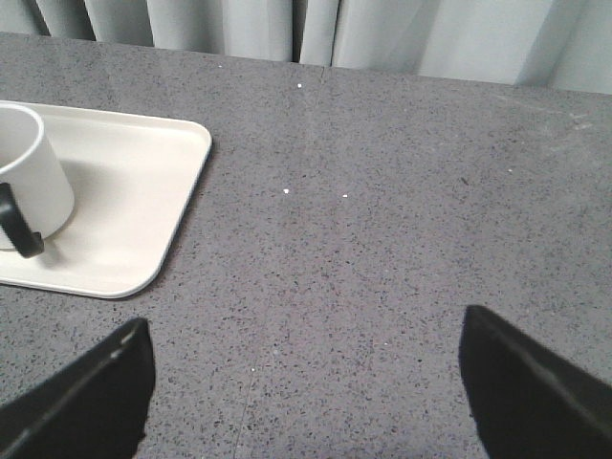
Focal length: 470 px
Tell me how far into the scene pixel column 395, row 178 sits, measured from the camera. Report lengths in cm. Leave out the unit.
47.6

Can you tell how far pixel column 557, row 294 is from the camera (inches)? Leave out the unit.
15.3

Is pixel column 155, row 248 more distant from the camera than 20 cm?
yes

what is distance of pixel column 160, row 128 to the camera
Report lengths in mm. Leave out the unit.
512

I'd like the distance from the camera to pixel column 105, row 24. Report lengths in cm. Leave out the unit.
63.7

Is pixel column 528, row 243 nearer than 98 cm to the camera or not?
yes

